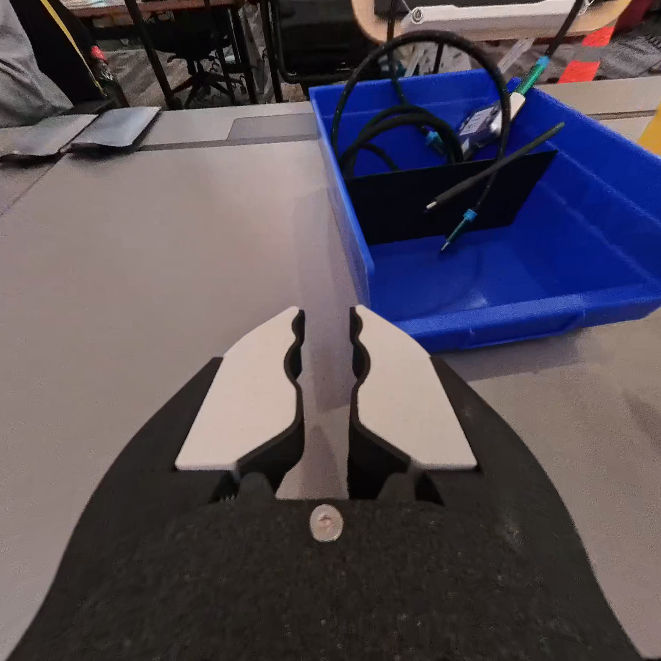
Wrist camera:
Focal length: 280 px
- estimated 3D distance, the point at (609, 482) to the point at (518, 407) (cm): 6
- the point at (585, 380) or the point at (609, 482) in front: point at (609, 482)
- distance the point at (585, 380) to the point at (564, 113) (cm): 22
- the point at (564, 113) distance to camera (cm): 24
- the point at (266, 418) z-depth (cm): 7
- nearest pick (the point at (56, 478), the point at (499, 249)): point at (56, 478)
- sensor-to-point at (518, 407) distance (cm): 20
